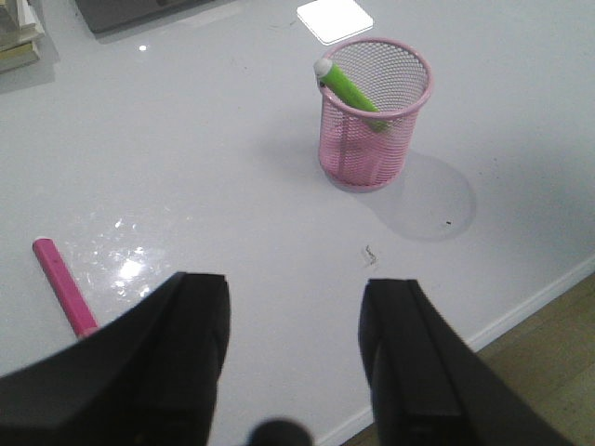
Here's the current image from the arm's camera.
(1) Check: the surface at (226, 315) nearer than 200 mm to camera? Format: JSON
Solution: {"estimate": true}
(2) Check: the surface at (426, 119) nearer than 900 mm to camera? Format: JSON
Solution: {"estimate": true}
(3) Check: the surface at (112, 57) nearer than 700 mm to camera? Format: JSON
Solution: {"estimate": true}
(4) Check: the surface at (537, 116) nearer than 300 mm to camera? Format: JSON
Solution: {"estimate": false}
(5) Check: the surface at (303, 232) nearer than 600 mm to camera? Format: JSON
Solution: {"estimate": true}
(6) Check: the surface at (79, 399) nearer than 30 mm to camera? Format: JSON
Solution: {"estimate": false}
